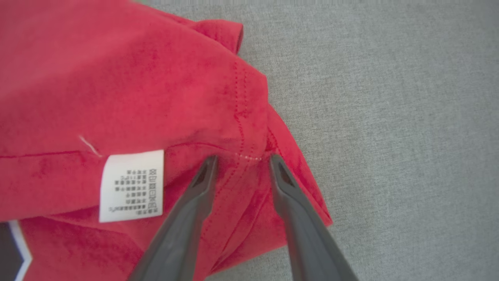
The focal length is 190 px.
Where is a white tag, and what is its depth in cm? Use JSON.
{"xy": [131, 185], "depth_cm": 9.4}
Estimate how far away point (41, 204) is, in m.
0.091
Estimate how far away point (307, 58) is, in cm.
13.2
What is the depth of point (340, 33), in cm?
13.6
